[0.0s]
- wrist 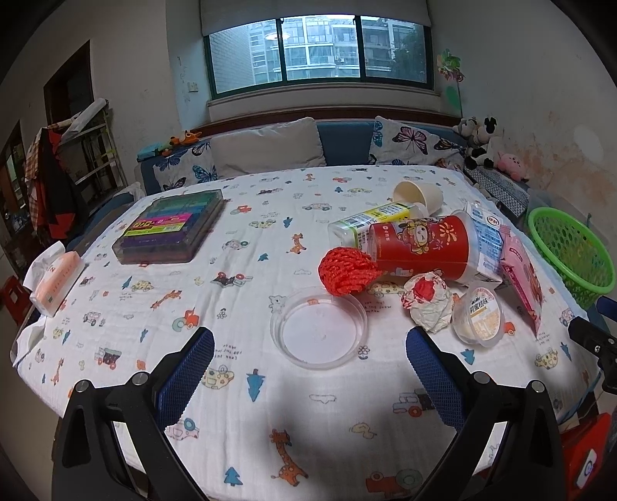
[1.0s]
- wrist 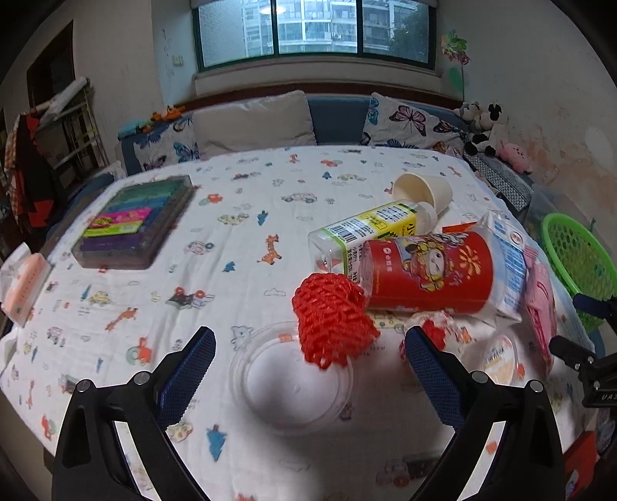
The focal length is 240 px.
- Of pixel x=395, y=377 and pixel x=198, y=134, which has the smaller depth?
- Pixel x=395, y=377
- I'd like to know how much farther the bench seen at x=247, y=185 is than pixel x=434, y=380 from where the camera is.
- 33 centimeters
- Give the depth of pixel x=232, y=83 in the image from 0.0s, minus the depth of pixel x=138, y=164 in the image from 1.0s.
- 53 centimeters
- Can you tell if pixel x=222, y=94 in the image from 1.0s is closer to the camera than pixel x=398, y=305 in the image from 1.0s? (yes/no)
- No
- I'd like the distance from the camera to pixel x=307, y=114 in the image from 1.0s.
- 101 centimeters
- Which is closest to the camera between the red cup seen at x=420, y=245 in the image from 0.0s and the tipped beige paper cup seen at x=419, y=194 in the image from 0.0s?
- The red cup
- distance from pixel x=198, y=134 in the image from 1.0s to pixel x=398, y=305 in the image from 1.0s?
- 122 centimeters
